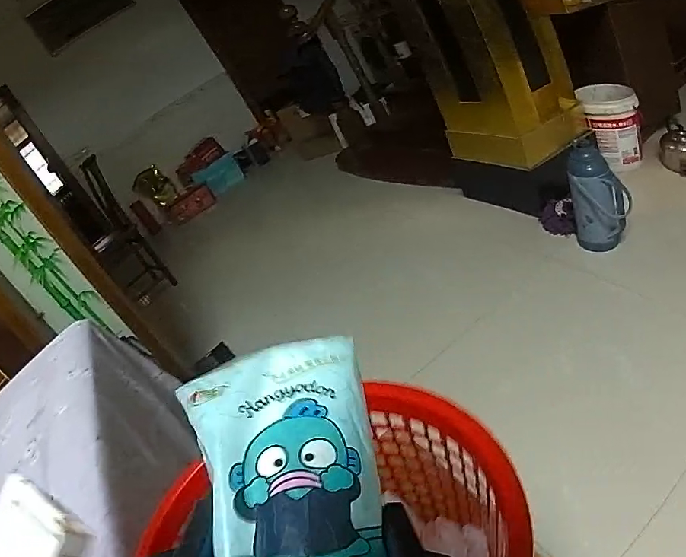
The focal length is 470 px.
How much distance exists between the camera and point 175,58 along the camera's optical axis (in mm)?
4144

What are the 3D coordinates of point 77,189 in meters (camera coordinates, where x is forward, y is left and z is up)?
(3.740, 2.350, 0.934)

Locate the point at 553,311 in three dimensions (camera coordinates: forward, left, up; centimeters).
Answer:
(135.4, -65.3, -7.3)

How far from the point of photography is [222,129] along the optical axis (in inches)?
179.01

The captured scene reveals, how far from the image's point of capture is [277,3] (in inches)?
172.95

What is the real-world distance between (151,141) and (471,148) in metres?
3.43

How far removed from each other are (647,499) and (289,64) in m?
2.88

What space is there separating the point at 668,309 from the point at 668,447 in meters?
0.49

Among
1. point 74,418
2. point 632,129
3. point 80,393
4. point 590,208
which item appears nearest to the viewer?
point 74,418

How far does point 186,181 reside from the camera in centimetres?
430.3

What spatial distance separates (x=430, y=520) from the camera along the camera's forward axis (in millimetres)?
248

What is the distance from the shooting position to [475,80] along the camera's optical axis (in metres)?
1.65

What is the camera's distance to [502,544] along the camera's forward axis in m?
0.16

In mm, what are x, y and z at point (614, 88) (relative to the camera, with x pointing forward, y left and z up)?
(1763, -1229, 943)

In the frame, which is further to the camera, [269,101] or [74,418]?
[269,101]

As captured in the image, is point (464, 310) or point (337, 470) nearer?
point (337, 470)

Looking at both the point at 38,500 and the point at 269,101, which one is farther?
the point at 269,101

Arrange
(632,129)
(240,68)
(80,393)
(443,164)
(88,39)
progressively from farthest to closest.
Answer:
(240,68) > (88,39) > (443,164) > (632,129) > (80,393)

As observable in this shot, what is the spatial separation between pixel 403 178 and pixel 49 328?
2017 millimetres

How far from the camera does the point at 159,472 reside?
1.461ft

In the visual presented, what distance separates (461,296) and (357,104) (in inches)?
80.70

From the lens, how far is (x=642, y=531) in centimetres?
72.6

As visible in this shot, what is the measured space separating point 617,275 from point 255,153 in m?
3.71
